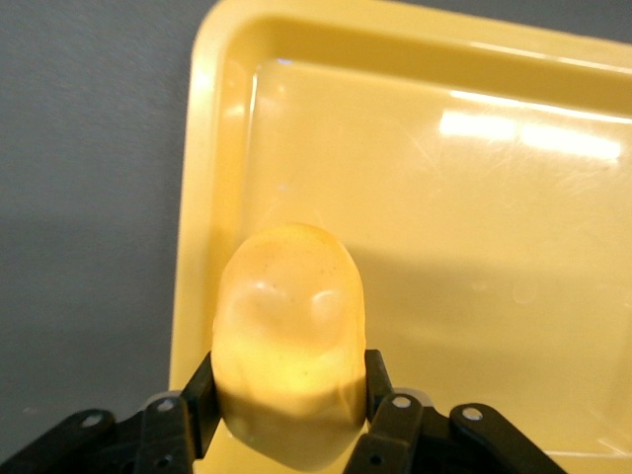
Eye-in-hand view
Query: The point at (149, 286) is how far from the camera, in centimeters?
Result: Approx. 21.5 cm
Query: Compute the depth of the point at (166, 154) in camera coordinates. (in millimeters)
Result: Approx. 204 mm
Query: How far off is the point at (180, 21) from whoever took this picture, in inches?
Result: Approx. 7.6 in
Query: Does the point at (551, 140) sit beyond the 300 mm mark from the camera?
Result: No
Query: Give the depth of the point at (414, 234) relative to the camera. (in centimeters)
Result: Approx. 21.9 cm
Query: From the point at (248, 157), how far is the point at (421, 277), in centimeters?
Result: Approx. 11.9 cm
